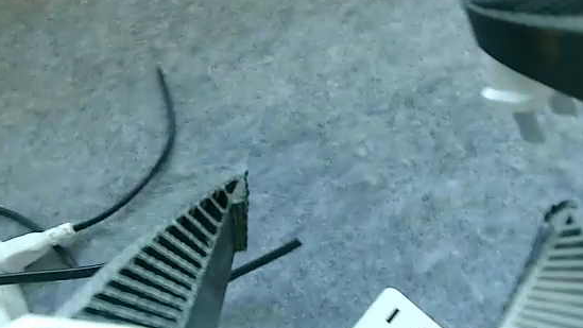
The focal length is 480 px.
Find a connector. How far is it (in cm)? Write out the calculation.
Location: (14, 255)
Edge pixels: (29, 233), (36, 260)
Size in pixels = √((36 - 29)² + (260 - 233)²) = 28 px
True size ≈ 1.4 cm
Depth = focal length · true size / size in pixels = 480 · 1.4 / 28 = 24.0 cm
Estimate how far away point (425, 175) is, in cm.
23.9
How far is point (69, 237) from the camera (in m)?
0.26
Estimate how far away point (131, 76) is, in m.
0.32
